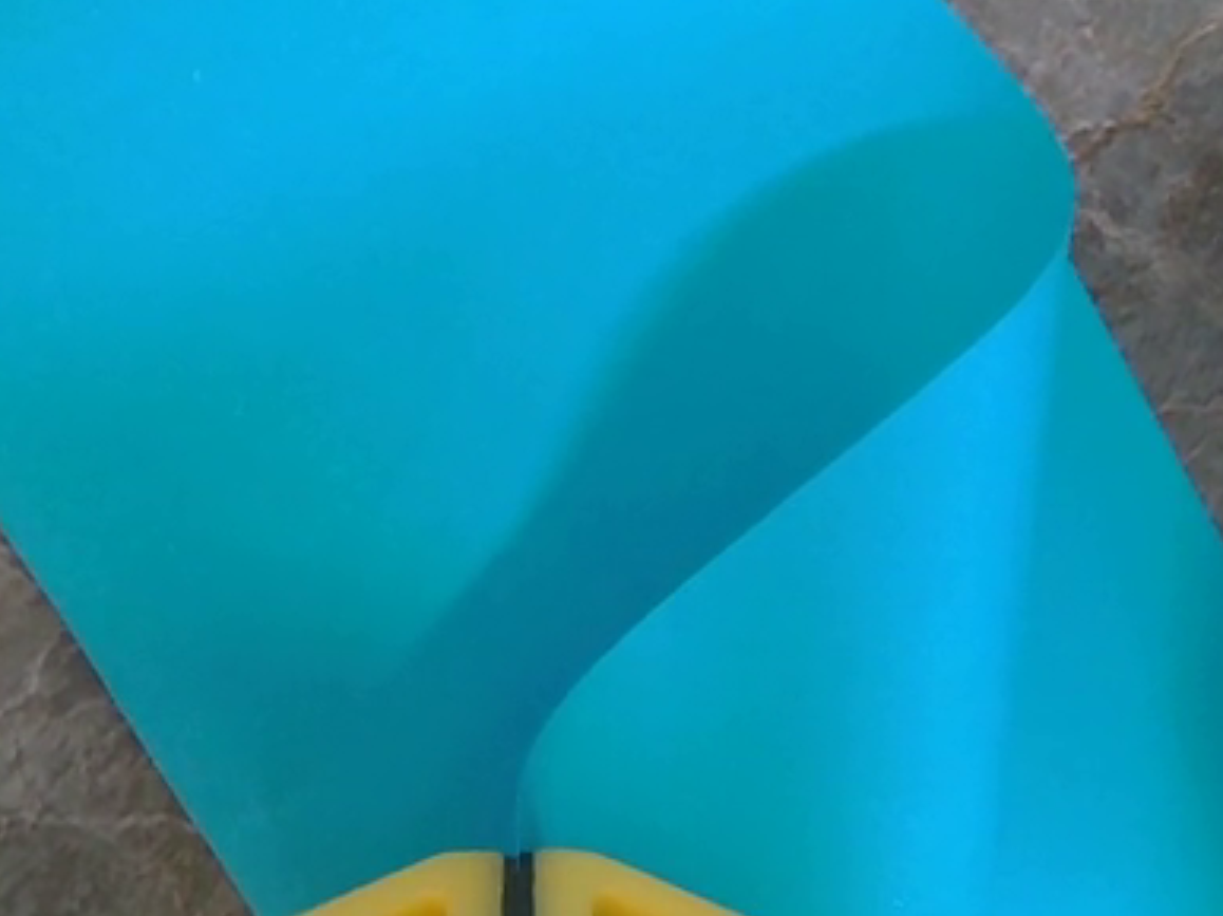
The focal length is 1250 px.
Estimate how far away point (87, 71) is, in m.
0.098
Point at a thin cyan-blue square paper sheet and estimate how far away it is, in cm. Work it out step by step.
Pixel: (400, 160)
Opposite edges: (102, 674), (1009, 80)
Size in the image = √((1009 − 102)² + (674 − 80)²) = 1084 px
Actual size ≈ 9.8 cm
Distance from the camera = focal length × actual size ÷ size in the image = 1250 × 9.8 ÷ 1084 = 11.3 cm
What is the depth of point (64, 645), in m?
0.098
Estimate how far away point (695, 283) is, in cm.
11.0
